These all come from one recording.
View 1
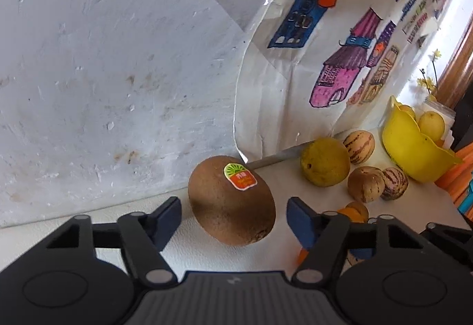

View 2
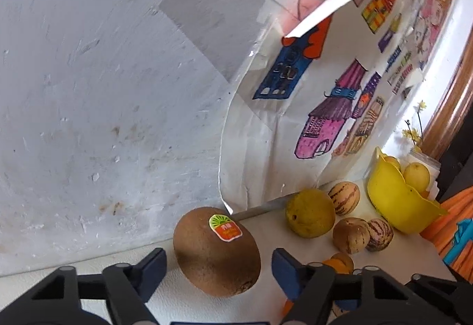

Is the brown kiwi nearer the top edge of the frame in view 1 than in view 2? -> Yes
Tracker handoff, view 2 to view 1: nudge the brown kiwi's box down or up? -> Up
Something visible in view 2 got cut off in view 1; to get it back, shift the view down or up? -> Up
